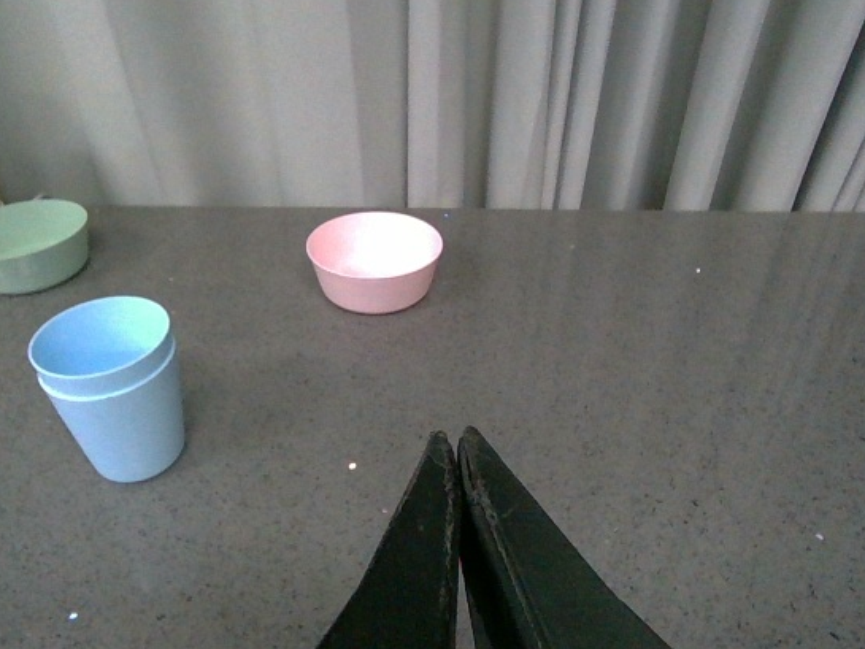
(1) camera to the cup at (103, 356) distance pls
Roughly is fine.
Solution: Its depth is about 0.40 m.
